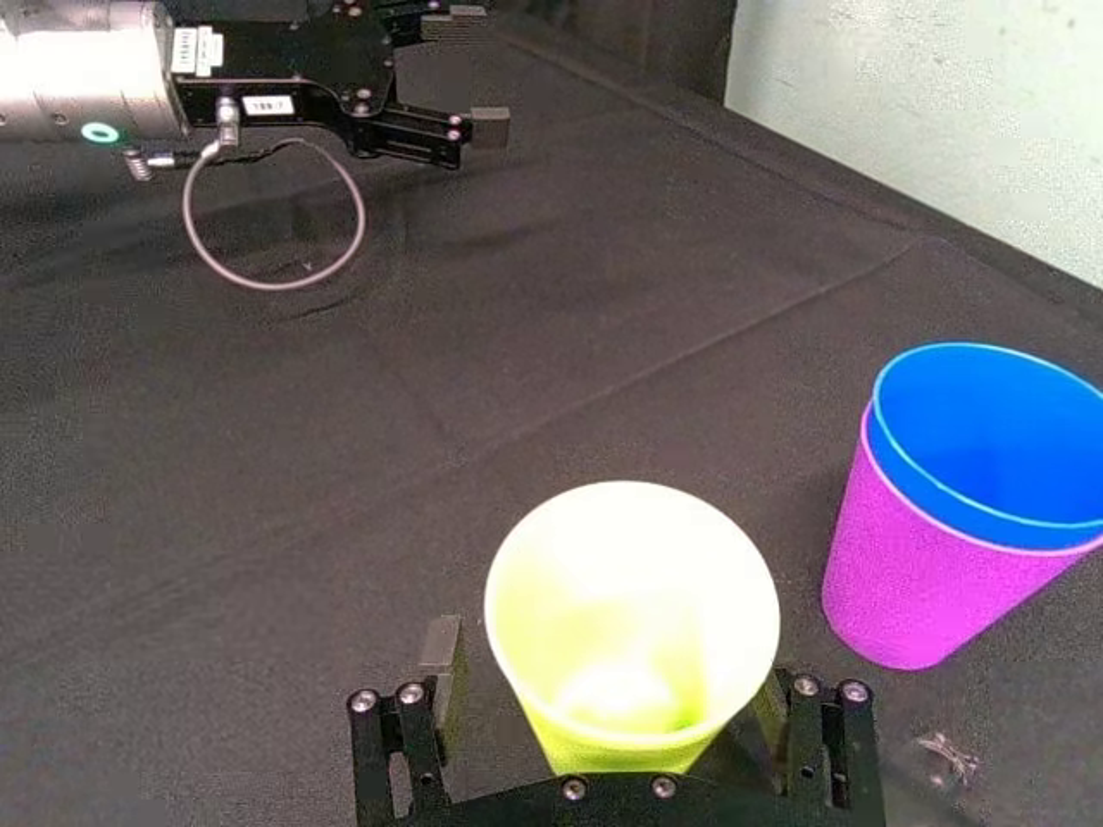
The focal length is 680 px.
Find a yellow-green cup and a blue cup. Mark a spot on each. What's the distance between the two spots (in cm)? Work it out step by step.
Yellow-green cup: pixel (631, 621), depth ≈ 18.5 cm
Blue cup: pixel (991, 440), depth ≈ 20.0 cm
Difference across the image ≈ 11.9 cm
Depth difference = 20.0 - 18.5 = 1.5 cm
Distance = √(difference across the image² + depth difference²) = √(11.9² + 1.5²) = 12.0 cm
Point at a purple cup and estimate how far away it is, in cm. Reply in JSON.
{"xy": [914, 578], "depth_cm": 17.8}
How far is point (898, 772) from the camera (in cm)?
19.7
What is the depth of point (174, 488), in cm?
27.7
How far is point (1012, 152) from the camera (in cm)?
61.9
